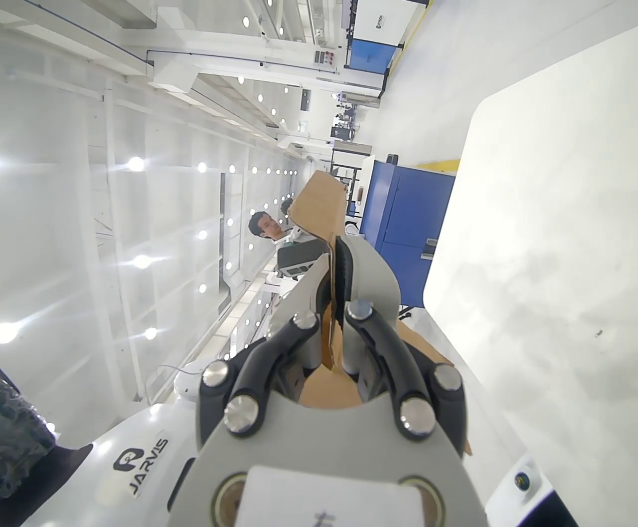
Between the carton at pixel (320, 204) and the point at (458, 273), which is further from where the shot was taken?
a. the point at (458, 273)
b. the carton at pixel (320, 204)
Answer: a
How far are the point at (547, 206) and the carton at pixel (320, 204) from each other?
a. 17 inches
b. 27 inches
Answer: a
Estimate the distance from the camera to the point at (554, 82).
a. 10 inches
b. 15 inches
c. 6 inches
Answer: b
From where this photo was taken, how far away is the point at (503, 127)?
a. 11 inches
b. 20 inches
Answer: b
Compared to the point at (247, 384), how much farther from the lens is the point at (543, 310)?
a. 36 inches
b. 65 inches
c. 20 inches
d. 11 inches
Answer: d
